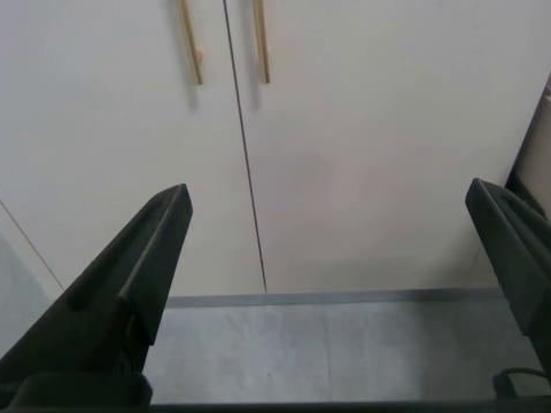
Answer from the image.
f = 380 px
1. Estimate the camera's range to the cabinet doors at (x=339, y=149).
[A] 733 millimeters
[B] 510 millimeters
B
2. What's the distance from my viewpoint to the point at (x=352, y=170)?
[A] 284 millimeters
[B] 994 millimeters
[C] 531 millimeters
C
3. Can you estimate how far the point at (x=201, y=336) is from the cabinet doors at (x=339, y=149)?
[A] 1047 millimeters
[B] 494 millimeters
B
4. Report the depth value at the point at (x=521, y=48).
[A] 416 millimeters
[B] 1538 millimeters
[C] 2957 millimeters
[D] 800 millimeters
A
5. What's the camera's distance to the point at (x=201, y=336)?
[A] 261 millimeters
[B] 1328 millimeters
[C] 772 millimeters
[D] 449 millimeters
C
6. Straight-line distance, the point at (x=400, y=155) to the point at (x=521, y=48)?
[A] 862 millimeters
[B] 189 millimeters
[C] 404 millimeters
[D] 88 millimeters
B
